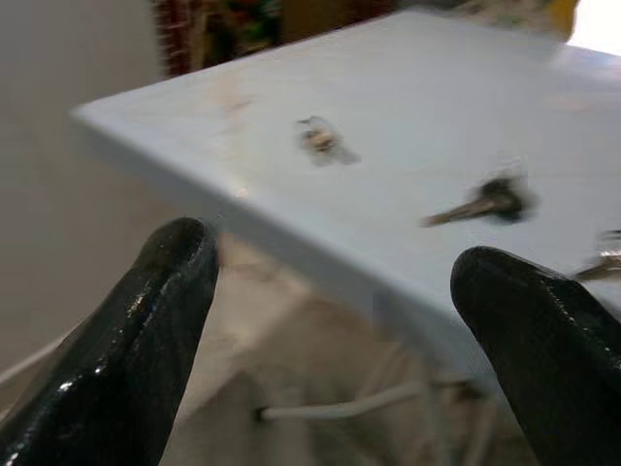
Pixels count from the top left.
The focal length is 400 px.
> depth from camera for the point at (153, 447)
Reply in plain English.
From where the picture was taken, the point at (153, 447) is about 3 in away.
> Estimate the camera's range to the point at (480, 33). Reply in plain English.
The camera is separated from the point at (480, 33) by 34 in.
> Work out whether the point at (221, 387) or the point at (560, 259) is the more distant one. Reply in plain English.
Between the point at (221, 387) and the point at (560, 259), the more distant from the lens is the point at (221, 387).
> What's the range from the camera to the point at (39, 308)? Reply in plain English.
The camera's distance to the point at (39, 308) comes out to 34 in.
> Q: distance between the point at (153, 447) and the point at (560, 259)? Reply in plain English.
In the real scene, the point at (153, 447) and the point at (560, 259) are separated by 10 in, point to point.
